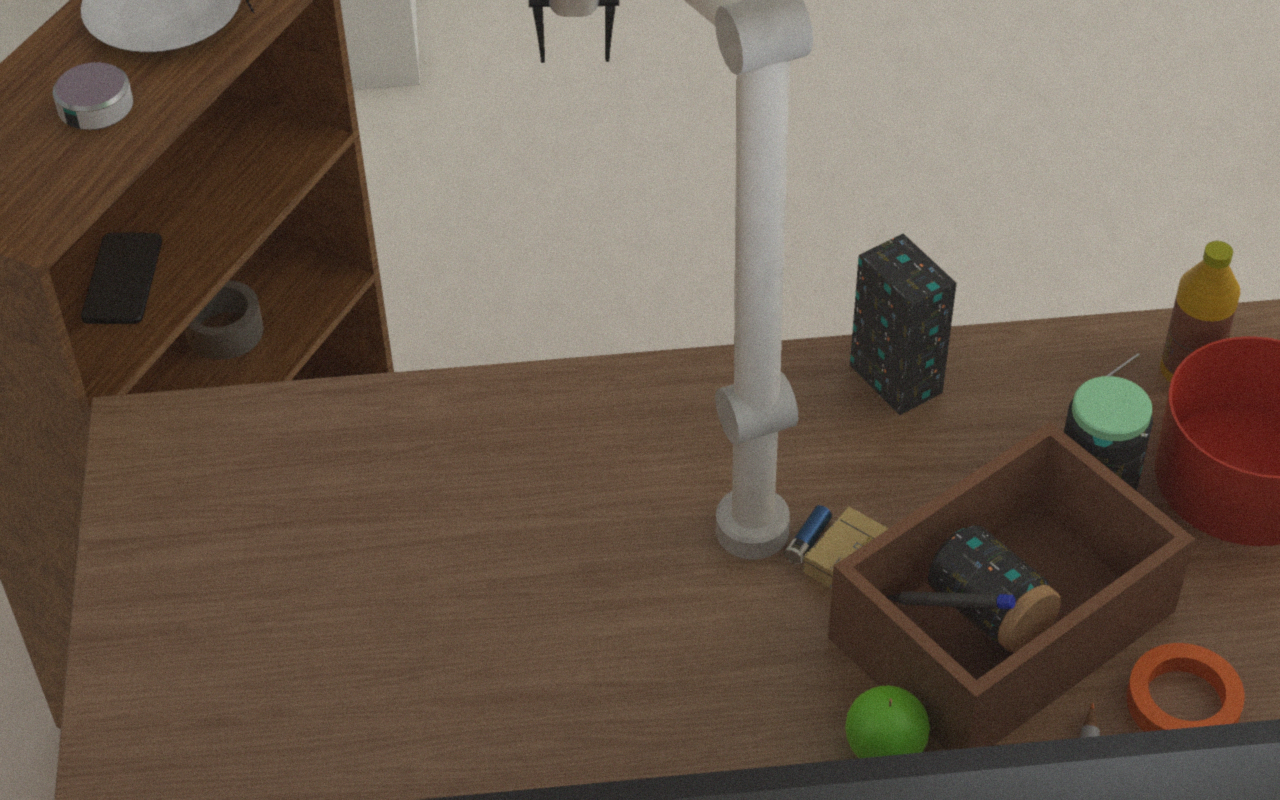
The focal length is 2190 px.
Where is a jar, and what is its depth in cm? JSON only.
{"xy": [994, 574], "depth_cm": 213.7}
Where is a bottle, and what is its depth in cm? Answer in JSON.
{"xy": [1201, 307], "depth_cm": 237.4}
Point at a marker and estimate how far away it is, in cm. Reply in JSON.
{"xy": [954, 599], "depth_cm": 213.8}
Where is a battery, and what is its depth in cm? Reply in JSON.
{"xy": [808, 534], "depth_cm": 231.1}
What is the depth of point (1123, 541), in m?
2.252
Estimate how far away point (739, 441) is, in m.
2.173
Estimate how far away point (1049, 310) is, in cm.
370.5
